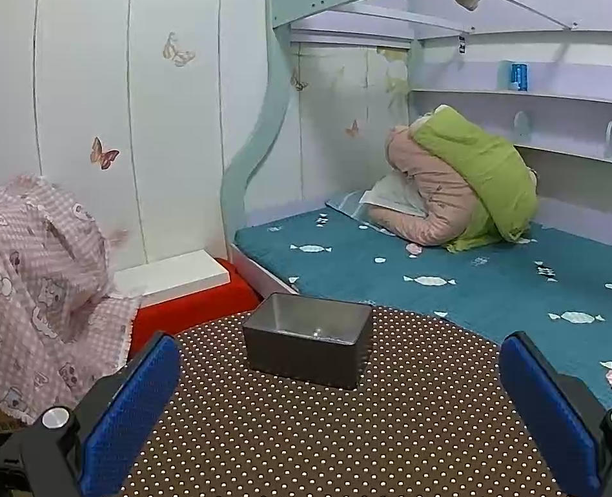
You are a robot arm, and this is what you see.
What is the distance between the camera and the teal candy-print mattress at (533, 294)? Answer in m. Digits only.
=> 1.12
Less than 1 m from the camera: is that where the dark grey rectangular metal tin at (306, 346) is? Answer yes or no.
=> yes
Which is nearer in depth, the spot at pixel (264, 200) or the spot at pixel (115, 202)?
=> spot at pixel (115, 202)
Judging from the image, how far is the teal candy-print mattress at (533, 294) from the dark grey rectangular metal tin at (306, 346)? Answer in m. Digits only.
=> 0.98
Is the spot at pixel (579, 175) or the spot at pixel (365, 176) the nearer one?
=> spot at pixel (579, 175)
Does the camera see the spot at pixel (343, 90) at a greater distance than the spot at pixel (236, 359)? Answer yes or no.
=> yes
